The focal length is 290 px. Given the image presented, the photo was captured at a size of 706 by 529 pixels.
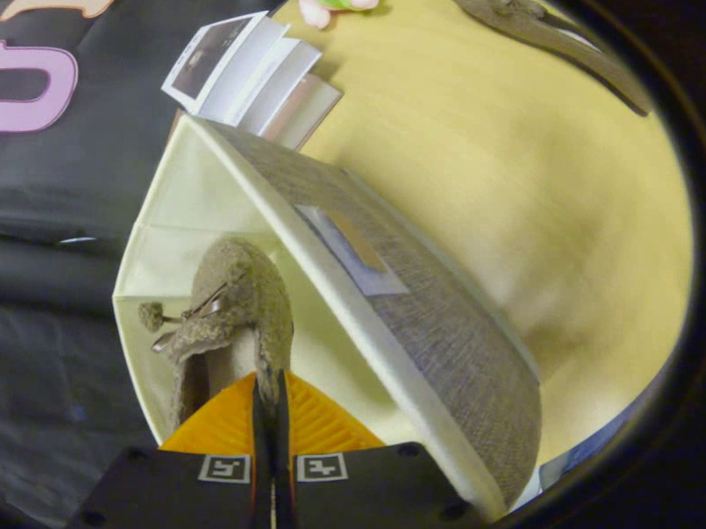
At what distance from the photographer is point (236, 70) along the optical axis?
0.240 m

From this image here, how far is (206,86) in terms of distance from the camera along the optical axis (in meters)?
0.243

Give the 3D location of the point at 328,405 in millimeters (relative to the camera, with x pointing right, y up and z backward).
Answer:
(-7, -66, -107)

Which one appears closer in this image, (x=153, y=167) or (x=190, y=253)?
(x=190, y=253)

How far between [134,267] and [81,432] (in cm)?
57.0

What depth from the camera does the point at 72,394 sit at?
35.7 cm

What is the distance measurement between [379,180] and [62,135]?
2.487ft

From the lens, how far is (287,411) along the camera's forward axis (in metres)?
0.097

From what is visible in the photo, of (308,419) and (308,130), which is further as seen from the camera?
(308,130)

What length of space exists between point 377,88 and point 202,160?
21.1 cm

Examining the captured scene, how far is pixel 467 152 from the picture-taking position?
0.222 metres

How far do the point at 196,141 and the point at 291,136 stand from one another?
166mm

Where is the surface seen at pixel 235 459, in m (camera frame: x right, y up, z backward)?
(-0.028, -0.064, -0.060)

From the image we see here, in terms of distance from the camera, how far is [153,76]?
42.9 cm

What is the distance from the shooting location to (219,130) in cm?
14.1

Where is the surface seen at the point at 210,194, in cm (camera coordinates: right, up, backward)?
(-10.3, 6.1, -19.3)

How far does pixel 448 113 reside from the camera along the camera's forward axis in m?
0.227

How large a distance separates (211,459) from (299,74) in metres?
0.357

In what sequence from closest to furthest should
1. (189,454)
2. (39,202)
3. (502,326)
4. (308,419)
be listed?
(189,454), (308,419), (502,326), (39,202)

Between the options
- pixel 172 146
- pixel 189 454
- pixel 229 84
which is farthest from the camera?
pixel 229 84

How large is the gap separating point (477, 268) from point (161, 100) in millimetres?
774

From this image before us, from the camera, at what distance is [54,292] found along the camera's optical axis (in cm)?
46.5

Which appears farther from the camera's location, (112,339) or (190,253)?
(112,339)
